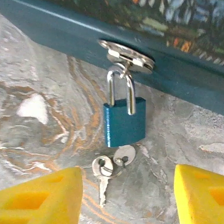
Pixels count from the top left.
Check whether the polished steel shackle at pixel (119, 84) sits less than 10 cm away from the jaw tips.

yep

